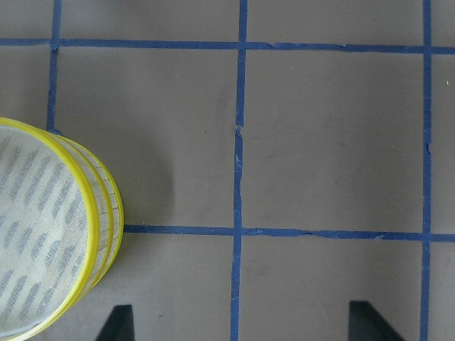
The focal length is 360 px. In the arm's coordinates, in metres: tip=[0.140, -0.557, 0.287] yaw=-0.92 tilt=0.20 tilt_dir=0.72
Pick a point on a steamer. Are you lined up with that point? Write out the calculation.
Steamer: at (108, 221)
Spot straight below the gripper: (226, 248)
Error right in the image ~ -0.126 m
Error up in the image ~ 0.038 m
Image right, in the arm's axes = (cos(yaw), sin(yaw)) = (cos(-0.92), sin(-0.92)) = (0.606, -0.796)
Image up, in the arm's axes = (-sin(yaw), cos(yaw)) = (0.796, 0.606)
Move = error right * image right + error up * image up = -0.126 * (0.606, -0.796) + 0.038 * (0.796, 0.606) = (-0.046, 0.123) m
Target = tip + move = (0.140, -0.557) + (-0.046, 0.123) = (0.094, -0.434) m
Length of the move = sqrt((-0.046)**2 + 0.123**2) = 0.131 m
Lined up (within 0.02 m)? 0.131 >= 0.02, so no
